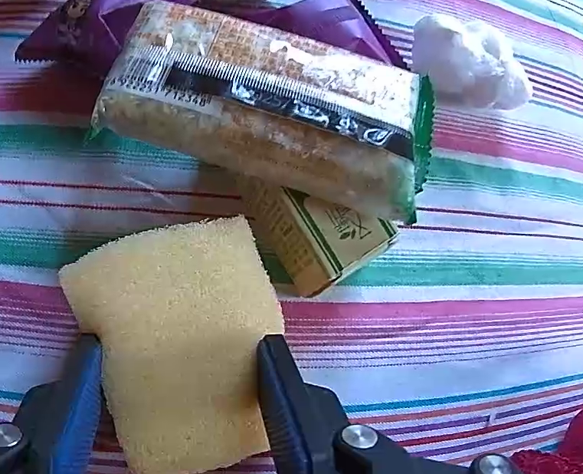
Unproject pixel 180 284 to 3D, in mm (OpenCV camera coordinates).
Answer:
(-28, 12, 119)

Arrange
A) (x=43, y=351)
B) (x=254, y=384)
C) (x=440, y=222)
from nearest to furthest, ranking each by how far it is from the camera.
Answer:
1. (x=254, y=384)
2. (x=43, y=351)
3. (x=440, y=222)

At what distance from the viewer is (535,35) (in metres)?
0.265

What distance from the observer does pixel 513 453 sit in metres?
0.179

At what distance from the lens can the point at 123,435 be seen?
0.358 ft

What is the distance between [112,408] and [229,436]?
1.23 inches

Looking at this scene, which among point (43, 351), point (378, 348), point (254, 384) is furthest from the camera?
point (378, 348)

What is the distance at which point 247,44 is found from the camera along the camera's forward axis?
0.142m

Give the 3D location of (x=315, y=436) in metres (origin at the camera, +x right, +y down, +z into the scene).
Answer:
(0.006, 0.037, 0.084)

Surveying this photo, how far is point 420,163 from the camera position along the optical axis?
141 millimetres

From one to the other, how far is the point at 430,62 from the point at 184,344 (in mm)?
159

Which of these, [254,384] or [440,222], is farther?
[440,222]

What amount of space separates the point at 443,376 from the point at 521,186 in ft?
0.343

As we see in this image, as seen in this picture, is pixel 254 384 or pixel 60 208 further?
pixel 60 208

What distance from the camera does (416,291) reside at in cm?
18.6

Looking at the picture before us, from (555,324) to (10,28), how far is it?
0.956 ft

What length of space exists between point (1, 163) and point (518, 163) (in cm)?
24.0

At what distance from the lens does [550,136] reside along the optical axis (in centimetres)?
23.9

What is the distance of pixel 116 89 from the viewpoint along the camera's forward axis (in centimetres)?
12.8

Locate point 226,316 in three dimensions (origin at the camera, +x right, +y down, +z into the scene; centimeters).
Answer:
(-1.7, 2.1, 12.1)

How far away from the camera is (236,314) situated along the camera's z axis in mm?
122

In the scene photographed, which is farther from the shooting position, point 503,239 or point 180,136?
point 503,239

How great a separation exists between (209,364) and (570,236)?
0.204 m
